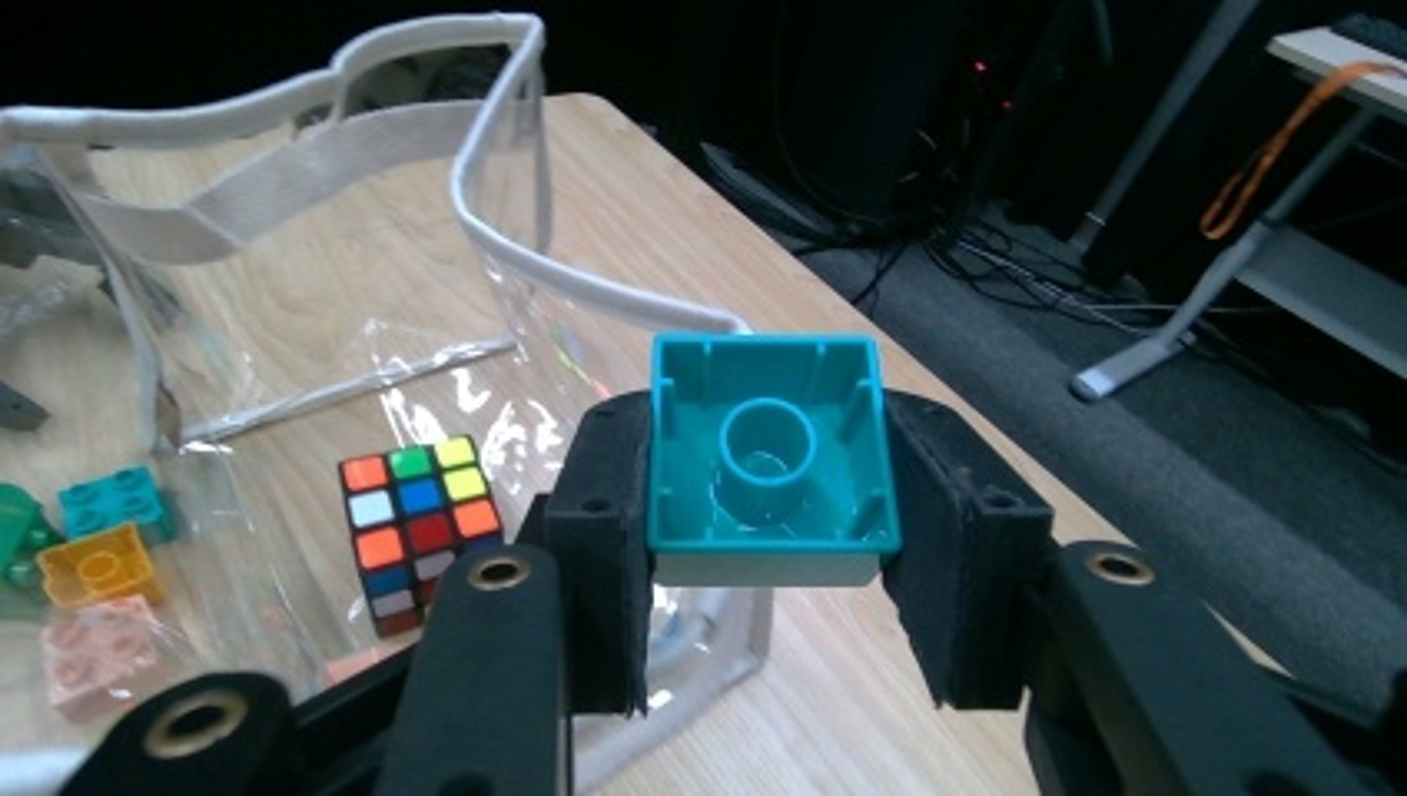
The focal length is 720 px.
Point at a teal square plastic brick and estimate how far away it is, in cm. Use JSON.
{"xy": [774, 512], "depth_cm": 9.5}
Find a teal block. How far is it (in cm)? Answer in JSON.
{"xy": [111, 502], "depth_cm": 30.4}
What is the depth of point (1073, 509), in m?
0.446
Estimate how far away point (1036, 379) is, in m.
1.604
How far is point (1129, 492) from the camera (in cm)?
140.8
